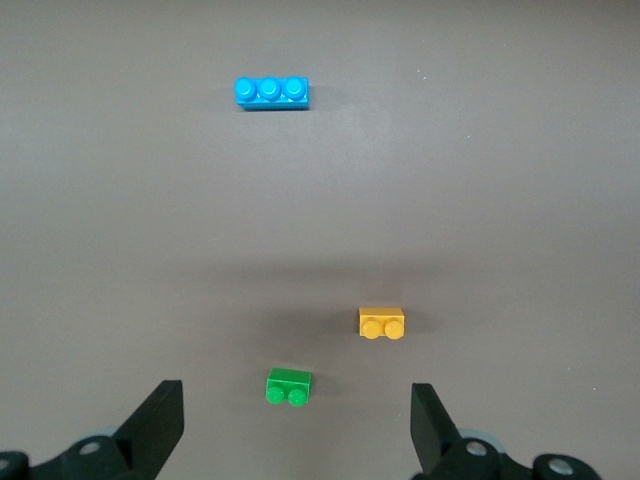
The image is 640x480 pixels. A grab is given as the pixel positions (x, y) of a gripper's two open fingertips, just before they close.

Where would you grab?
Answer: [[350, 321], [410, 314]]

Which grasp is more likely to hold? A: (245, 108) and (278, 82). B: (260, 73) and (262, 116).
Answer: B

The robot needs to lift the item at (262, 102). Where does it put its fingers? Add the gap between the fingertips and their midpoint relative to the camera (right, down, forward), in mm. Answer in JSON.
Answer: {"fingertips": [[274, 74], [274, 115]], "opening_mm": 53, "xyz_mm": [-65, -200, 520]}

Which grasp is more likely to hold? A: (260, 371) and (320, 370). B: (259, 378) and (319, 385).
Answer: B

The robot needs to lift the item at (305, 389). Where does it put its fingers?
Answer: [[287, 406], [292, 362]]

